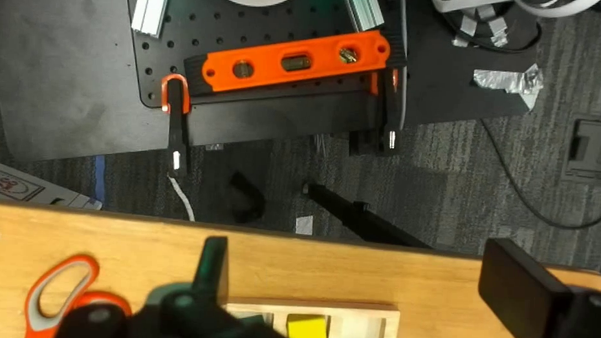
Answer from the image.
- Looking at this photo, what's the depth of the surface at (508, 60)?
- The camera sees the surface at (508, 60) at a depth of 57.2 centimetres.
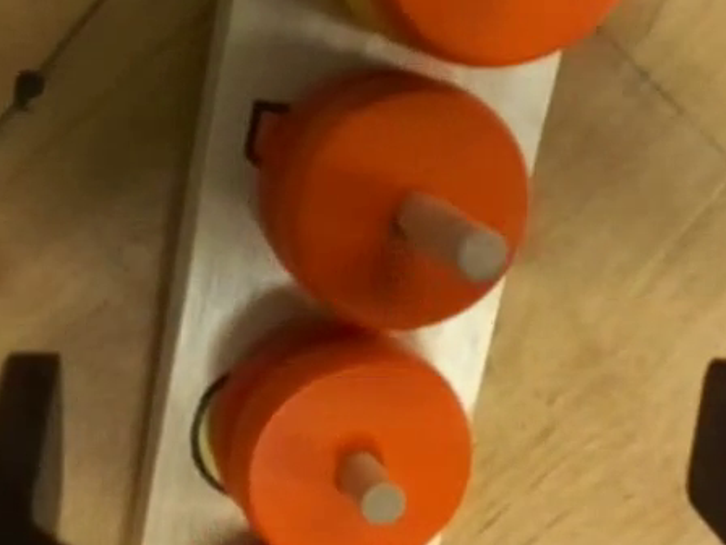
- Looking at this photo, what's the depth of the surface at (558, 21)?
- The camera sees the surface at (558, 21) at a depth of 15.8 centimetres.
